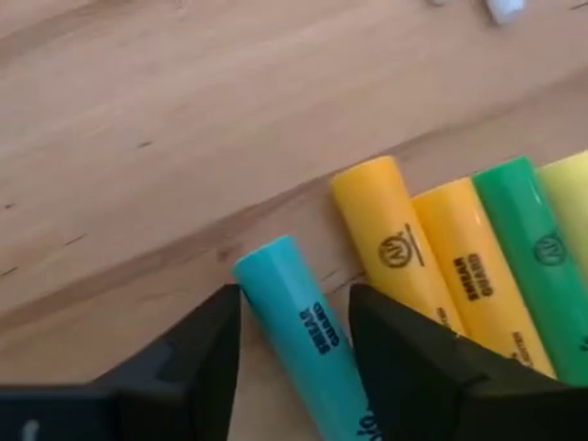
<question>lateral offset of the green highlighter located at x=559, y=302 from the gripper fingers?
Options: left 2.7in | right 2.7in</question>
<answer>right 2.7in</answer>
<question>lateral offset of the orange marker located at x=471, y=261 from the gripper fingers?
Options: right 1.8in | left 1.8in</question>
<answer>right 1.8in</answer>
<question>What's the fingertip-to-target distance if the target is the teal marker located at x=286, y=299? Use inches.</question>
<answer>0.2in</answer>
